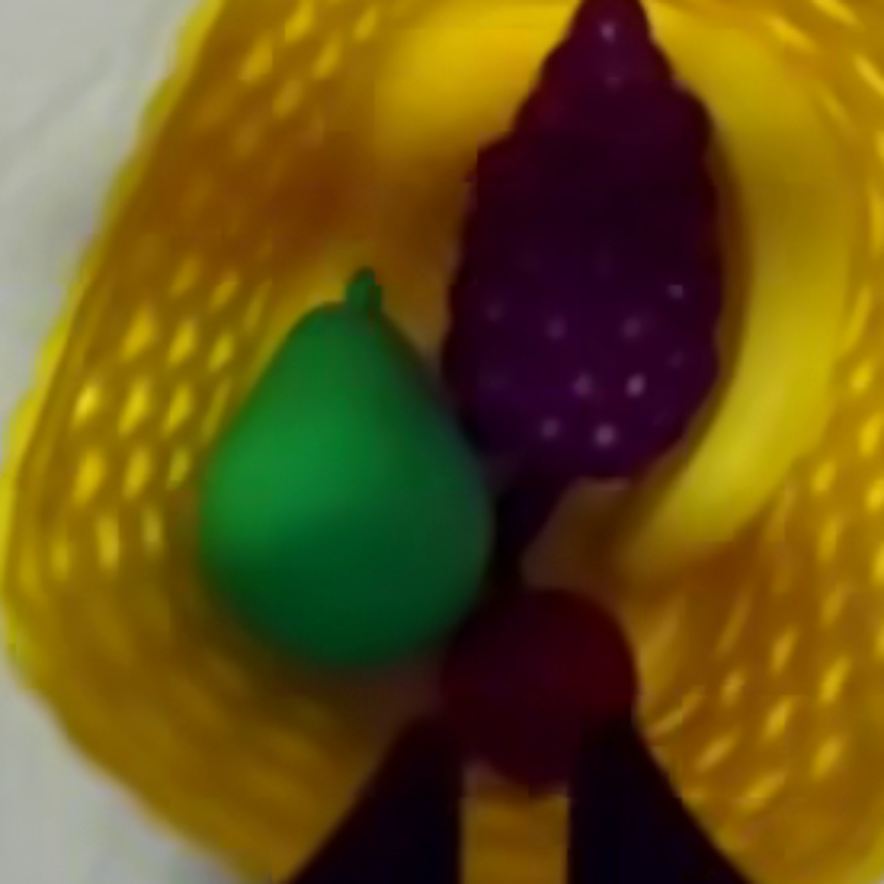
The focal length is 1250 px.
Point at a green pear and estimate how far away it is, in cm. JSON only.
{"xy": [344, 501], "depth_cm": 23.9}
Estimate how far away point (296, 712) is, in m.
0.24
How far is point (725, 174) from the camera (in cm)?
29.5
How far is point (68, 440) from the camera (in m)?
0.21
